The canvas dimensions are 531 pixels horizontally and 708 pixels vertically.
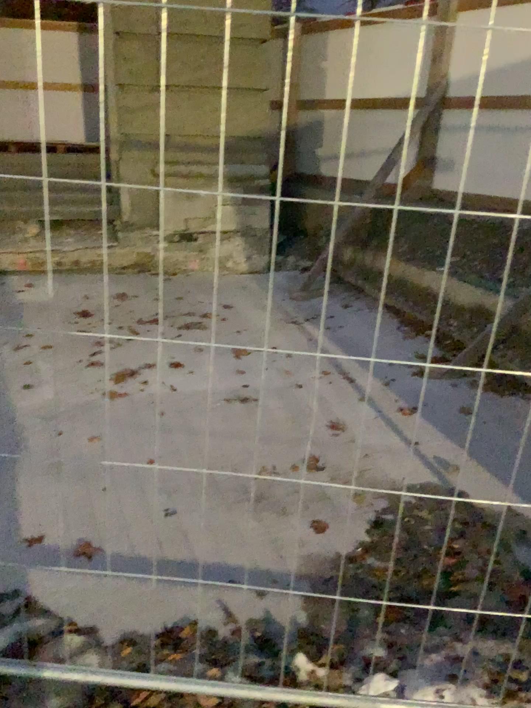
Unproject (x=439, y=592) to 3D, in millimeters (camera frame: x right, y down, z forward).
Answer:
(623, 872, 2076)

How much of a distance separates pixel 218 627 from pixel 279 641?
0.21m

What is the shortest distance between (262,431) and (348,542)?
35.6 inches

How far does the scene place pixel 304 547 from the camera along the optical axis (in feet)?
7.58

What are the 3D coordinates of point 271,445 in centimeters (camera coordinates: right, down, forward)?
(3, 51, 302)

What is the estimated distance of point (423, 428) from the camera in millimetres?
3260

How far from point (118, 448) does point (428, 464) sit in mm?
1530

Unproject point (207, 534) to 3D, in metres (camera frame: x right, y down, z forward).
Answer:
(-0.23, 0.75, 2.35)

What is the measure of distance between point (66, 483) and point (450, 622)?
1660mm

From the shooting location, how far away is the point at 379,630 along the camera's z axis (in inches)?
74.8

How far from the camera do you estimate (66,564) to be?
2125mm

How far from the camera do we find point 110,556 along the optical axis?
2.18 meters

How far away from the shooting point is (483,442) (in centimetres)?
318

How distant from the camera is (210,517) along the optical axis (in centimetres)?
244

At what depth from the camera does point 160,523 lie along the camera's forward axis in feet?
7.79

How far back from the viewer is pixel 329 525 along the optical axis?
2.44 metres

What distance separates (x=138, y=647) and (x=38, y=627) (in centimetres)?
33
